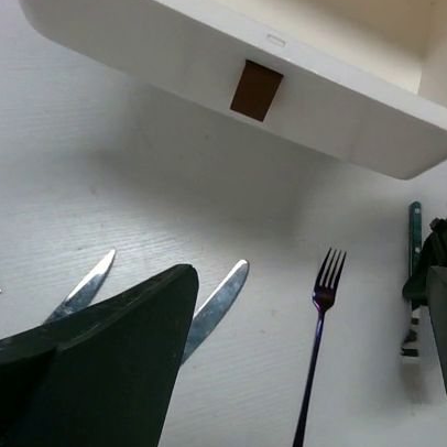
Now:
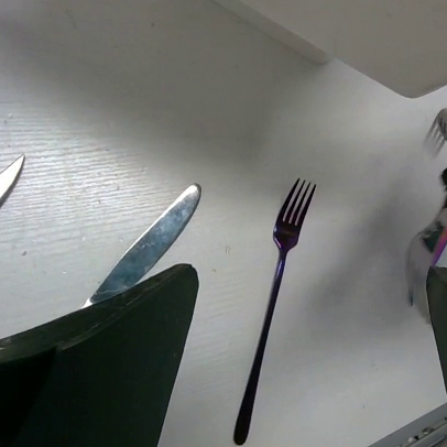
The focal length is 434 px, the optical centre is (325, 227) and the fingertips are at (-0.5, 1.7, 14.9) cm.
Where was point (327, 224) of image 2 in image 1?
[360, 285]
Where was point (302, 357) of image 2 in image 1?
[345, 407]
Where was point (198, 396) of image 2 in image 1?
[253, 444]
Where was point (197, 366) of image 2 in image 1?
[250, 416]
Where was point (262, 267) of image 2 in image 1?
[303, 326]
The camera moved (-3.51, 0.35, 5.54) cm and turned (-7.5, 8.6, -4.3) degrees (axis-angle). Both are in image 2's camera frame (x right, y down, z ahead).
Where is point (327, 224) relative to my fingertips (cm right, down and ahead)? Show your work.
Match in image 1: (360, 285)
Lens distortion: small
Without the rotation = (360, 285) rotated by (7.5, -8.6, 4.3) degrees = (292, 228)
Shift in x = 292 - 327 = -35 px
Pixels from centre = 292 - 325 = -33 px
Depth = (focal length * move right - pixels from centre * move ahead) / shift = (434 * (-3.51) - (-33) * 5.54) / (-35) = (-1523.34 - (-182.82)) / (-35) = -1340.52 / (-35) = 38.3 cm
Right of the camera = (x - centre x) * depth / focal length = (327 - 325) * 38.3 / 434 = 0.2 cm
Down from the camera = (y - centre y) * depth / focal length = (224 - 227) * 38.3 / 434 = -0.3 cm
From the fingertips = (right, down, depth) - fingertips = (0.2, -0.3, 38.3) - (-0.5, 1.7, 14.9) = (0.7, -2.0, 23.4) cm
Would closing now pinch that exact spot? no
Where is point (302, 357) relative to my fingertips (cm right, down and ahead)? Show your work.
Match in image 1: (345, 407)
Lens distortion: small
Without the rotation = (345, 407) rotated by (7.5, -8.6, 4.3) degrees = (269, 343)
Shift in x = 269 - 302 = -33 px
Pixels from centre = 269 - 325 = -56 px
Depth = (focal length * move right - pixels from centre * move ahead) / shift = (434 * (-3.51) - (-56) * 5.54) / (-33) = (-1523.34 - (-310.24)) / (-33) = -1213.1 / (-33) = 36.8 cm
Right of the camera = (x - centre x) * depth / focal length = (302 - 325) * 36.8 / 434 = -2.0 cm
Down from the camera = (y - centre y) * depth / focal length = (357 - 227) * 36.8 / 434 = 11.0 cm
From the fingertips = (right, down, depth) - fingertips = (-2.0, 11.0, 36.8) - (-0.5, 1.7, 14.9) = (-1.5, 9.3, 21.9) cm
Would closing now pinch that exact spot? no
